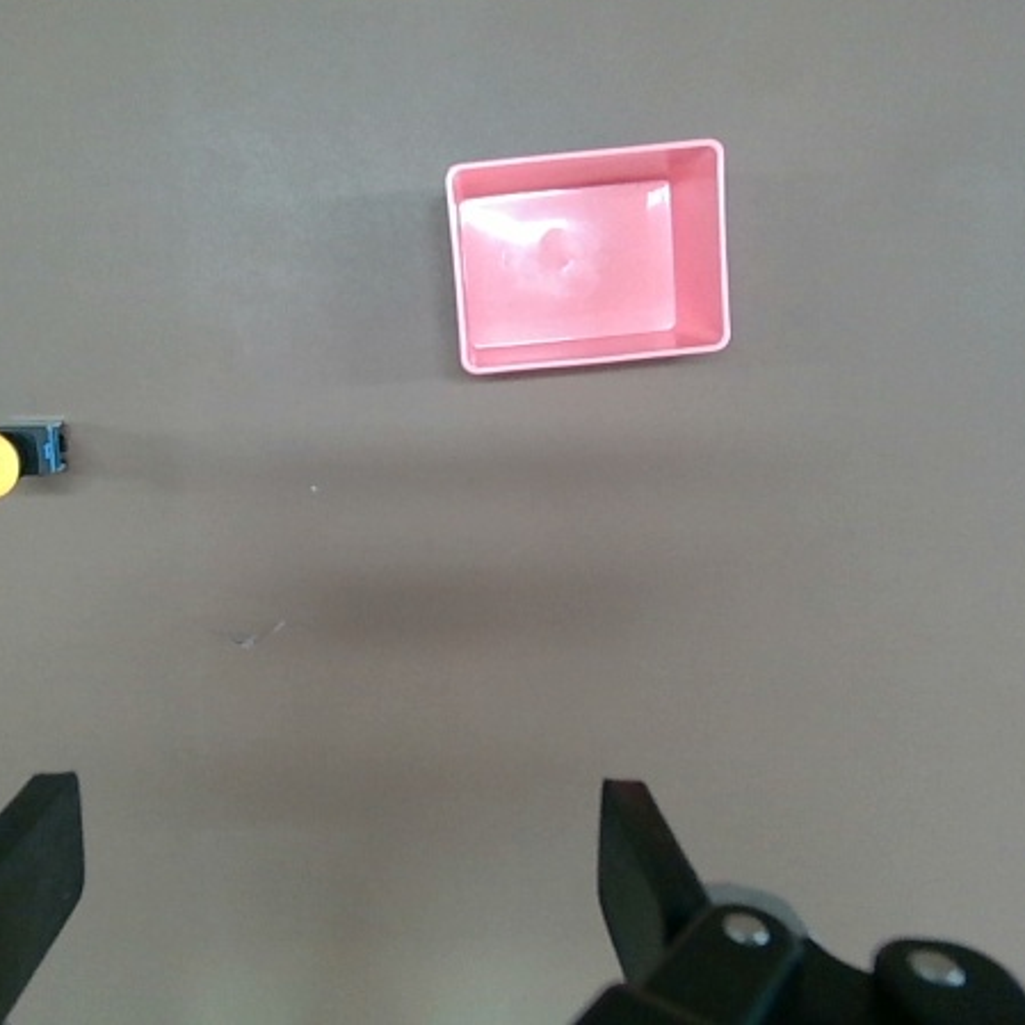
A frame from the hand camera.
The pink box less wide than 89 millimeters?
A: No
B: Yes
A: No
